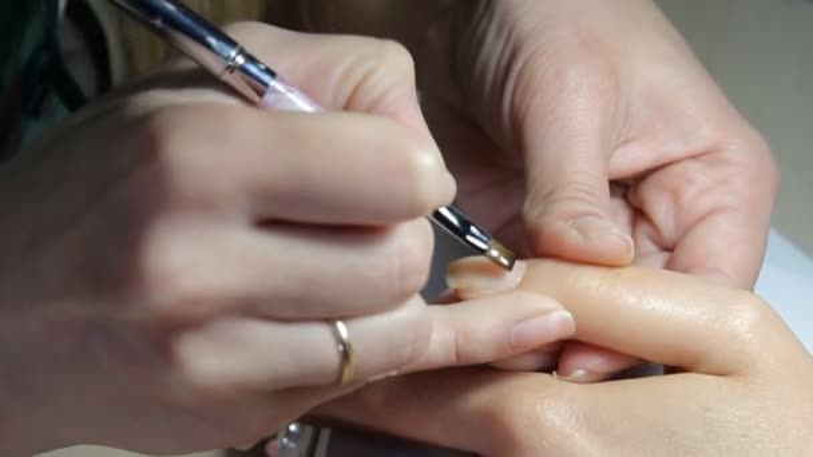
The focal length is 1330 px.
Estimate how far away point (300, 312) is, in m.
0.350
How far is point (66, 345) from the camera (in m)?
0.359
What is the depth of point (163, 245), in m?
0.330
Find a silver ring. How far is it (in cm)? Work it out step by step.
Pixel: (344, 352)
Edge pixels: (338, 321), (349, 382)
Size in the image = √((349 - 338)² + (382 - 321)²) = 62 px
Physical size ≈ 1.7 cm
Depth = focal length × physical size / size in the image = 1330 × 1.7 / 62 = 36.5 cm
